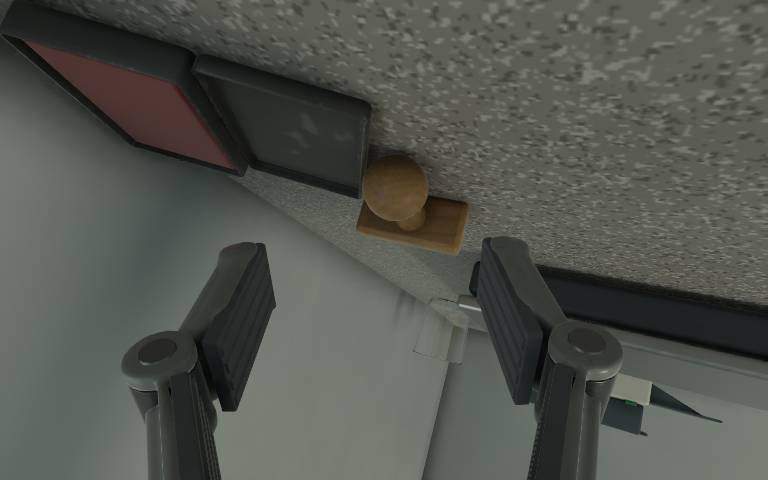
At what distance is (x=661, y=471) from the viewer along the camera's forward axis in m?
0.956

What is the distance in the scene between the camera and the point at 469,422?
1.113 meters

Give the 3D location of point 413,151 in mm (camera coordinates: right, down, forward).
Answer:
(14, -41, 209)

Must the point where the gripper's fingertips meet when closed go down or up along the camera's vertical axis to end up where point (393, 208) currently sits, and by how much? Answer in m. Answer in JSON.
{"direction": "up", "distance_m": 0.030}

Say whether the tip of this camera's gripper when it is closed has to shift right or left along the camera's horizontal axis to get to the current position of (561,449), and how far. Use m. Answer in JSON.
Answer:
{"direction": "right", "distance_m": 0.033}

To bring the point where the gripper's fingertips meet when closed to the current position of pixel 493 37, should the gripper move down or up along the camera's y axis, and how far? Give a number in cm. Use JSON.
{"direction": "up", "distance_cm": 7.1}

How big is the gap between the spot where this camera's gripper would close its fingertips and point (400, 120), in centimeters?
8.0

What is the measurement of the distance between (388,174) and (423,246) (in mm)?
68

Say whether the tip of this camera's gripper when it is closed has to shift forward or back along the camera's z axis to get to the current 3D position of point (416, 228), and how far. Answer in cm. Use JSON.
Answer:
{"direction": "forward", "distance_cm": 11.9}

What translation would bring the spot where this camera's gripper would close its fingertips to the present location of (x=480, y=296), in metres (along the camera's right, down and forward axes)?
(0.034, 0.003, 0.007)

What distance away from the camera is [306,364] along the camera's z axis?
50.8 cm

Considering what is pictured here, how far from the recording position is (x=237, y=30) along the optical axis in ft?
0.502

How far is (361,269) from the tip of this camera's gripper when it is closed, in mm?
463

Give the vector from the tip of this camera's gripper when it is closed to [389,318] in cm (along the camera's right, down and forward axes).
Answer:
(1.2, 11.1, 58.7)

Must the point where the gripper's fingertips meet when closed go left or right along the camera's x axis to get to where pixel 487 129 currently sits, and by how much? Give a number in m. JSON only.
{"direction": "right", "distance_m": 0.042}

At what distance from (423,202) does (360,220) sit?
0.061m

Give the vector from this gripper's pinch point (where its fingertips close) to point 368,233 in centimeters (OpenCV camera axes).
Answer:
(-0.6, -1.9, 12.8)

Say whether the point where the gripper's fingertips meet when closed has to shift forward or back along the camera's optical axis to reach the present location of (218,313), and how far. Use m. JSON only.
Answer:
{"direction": "back", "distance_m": 0.027}

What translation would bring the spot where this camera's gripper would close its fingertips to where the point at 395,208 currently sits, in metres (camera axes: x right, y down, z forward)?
(0.008, -0.030, 0.069)
